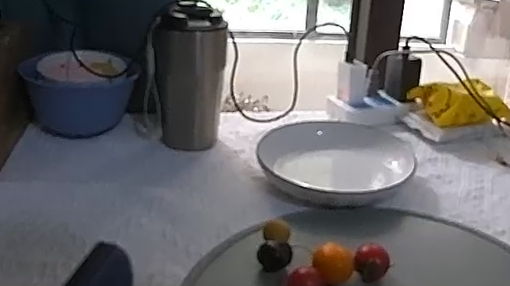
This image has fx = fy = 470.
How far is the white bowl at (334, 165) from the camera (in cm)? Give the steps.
True span ~ 17.4 cm
Edges: (259, 164), (415, 164)
Span in pixels = 415 - 259 = 156 px
Depth = focal length * true span / span in pixels = 470 * 17.4 / 156 = 52.4 cm
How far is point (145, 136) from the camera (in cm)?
57.1
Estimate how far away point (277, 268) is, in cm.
35.5
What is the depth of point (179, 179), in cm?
48.7
